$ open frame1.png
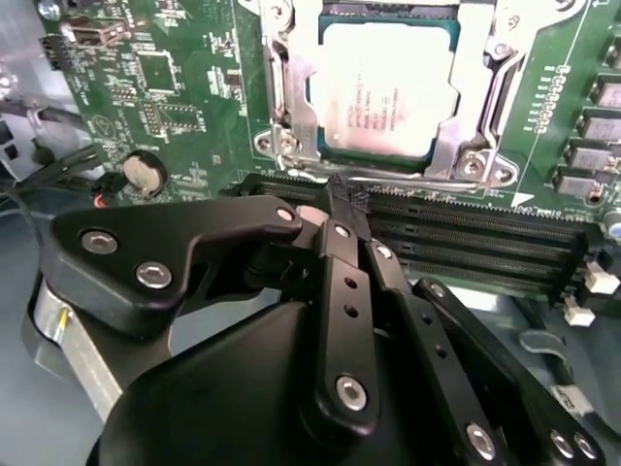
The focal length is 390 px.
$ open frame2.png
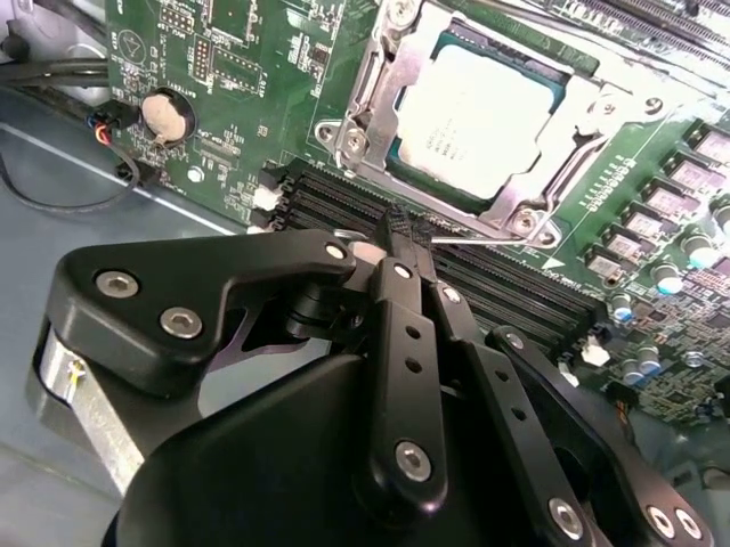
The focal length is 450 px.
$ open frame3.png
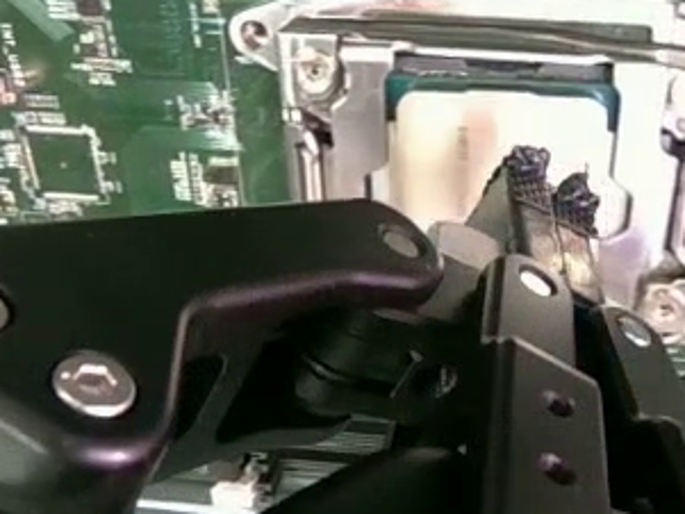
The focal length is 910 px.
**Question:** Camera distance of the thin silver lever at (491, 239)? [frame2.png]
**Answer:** The camera is 178 millimetres from the thin silver lever at (491, 239).

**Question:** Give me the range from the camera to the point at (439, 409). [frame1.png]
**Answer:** Looks like 68 millimetres.

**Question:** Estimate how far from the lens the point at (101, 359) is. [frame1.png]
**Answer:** 64 millimetres from the camera.

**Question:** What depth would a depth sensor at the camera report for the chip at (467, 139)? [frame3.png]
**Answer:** Somewhere near 167 millimetres.

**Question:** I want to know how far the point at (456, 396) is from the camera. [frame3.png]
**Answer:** About 103 millimetres.

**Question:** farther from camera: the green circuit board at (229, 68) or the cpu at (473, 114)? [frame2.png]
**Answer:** The green circuit board, it's more distant.

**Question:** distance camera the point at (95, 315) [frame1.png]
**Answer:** 69 millimetres, roughly.

